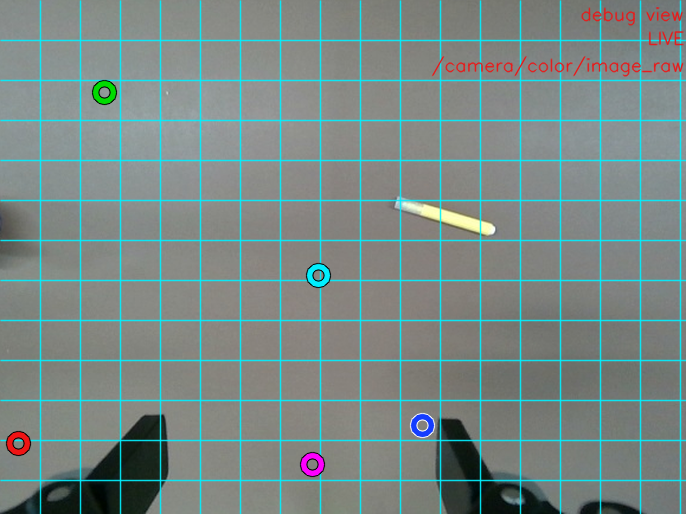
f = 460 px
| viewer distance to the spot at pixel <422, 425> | 64.1 cm |
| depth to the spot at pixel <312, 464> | 65.5 cm |
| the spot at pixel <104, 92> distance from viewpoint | 58.9 cm |
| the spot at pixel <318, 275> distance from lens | 61.4 cm |
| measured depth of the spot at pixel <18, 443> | 66.6 cm |
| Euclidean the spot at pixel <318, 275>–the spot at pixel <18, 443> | 51.8 cm |
